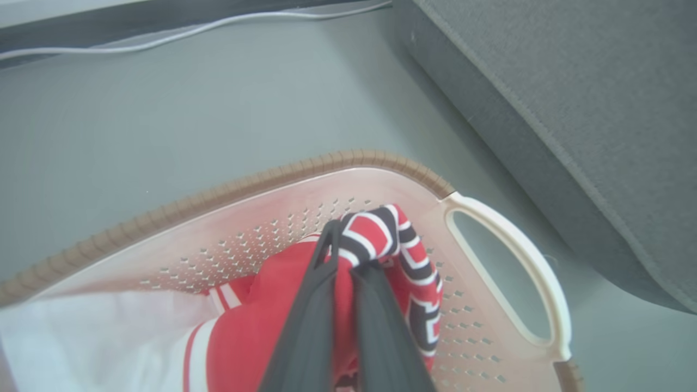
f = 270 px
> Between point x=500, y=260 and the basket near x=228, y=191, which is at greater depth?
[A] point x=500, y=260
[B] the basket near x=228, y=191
A
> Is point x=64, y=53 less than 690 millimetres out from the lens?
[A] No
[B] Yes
B
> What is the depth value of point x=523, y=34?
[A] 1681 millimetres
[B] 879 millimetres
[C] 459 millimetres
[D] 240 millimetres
D
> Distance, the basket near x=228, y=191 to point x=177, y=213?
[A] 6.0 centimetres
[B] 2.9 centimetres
B
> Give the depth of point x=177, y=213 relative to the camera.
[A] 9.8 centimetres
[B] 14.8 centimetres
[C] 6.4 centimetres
B
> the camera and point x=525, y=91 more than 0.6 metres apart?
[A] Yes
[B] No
B
